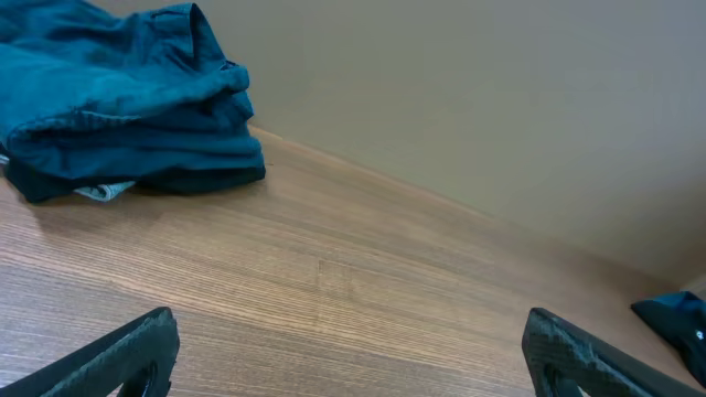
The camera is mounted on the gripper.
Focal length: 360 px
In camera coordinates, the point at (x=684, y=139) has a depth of 0.644 m.
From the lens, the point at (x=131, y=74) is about 0.409 m away.
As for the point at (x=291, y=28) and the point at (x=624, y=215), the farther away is the point at (x=624, y=215).
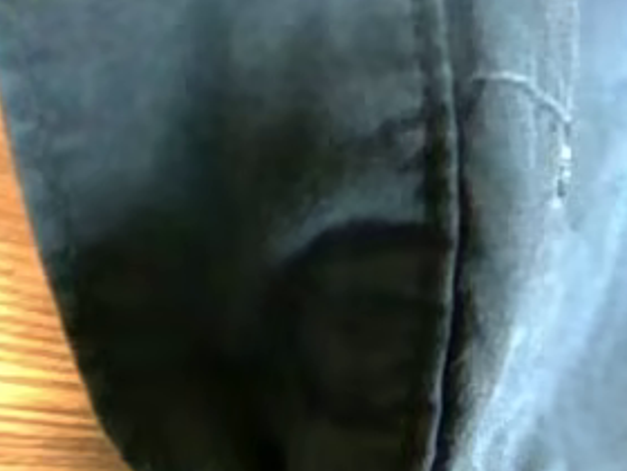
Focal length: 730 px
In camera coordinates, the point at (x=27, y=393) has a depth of 0.143 m.
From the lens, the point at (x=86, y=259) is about 0.138 m away.
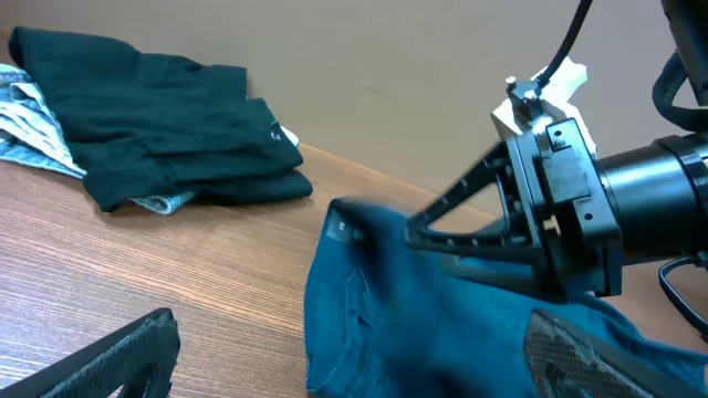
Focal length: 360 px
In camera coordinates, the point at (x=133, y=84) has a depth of 0.420 m.
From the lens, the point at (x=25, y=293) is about 0.236 m away.
